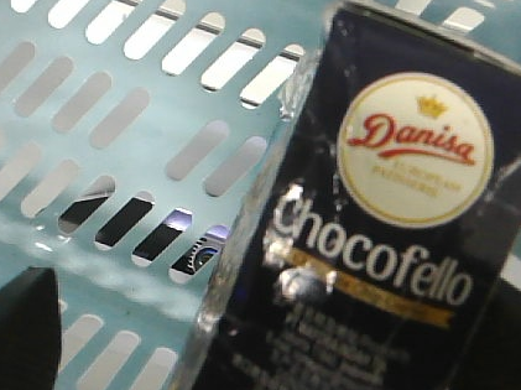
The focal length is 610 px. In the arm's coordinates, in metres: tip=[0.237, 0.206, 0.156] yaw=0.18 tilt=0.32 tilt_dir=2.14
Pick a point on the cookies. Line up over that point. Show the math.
Cookies: pixel (384, 249)
Where the gripper would land: (250, 310)
Offset right in the picture ≈ 0.023 m
Offset up in the picture ≈ 0.018 m
Picture right, in the arm's axes = (cos(yaw), sin(yaw)) = (cos(0.18), sin(0.18)) = (0.984, 0.179)
Picture up, in the arm's axes = (-sin(yaw), cos(yaw)) = (-0.179, 0.984)
Move = offset right × picture right + offset up × picture up = 0.023 × (0.984, 0.179) + 0.018 × (-0.179, 0.984) = (0.019, 0.022) m
New position = tip + move = (0.237, 0.206) + (0.019, 0.022) = (0.256, 0.228) m
Distance to move = √(0.019² + 0.022²) = 0.029 m
Lined up already (within 0.02 m)? 0.029 ≥ 0.02, so no
